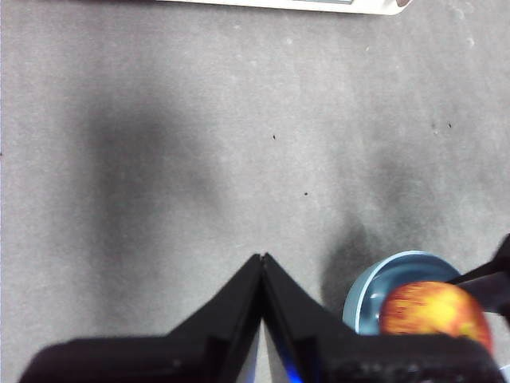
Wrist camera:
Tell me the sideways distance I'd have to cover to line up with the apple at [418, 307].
4.0 in to the right to line up with the apple at [418, 307].
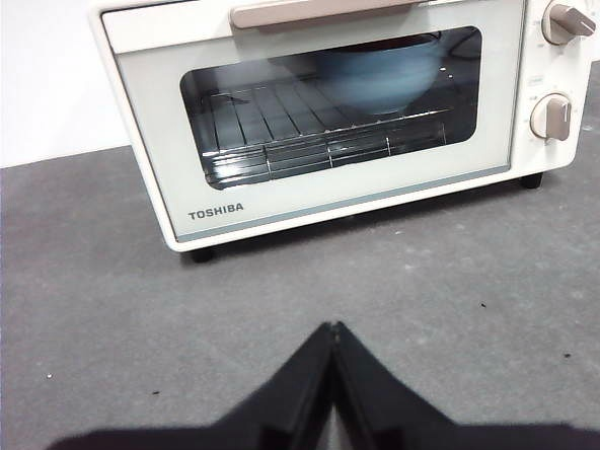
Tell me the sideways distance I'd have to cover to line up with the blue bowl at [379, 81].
1.4 in to the right to line up with the blue bowl at [379, 81].
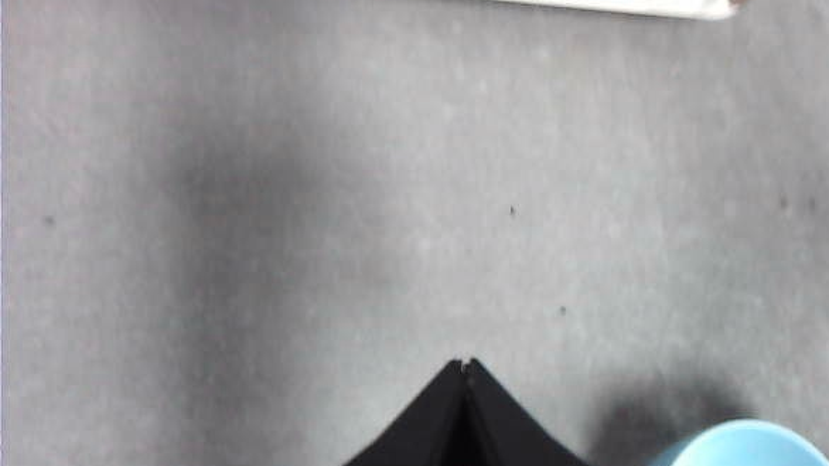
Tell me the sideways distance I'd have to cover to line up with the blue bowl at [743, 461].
5.5 in to the right to line up with the blue bowl at [743, 461].
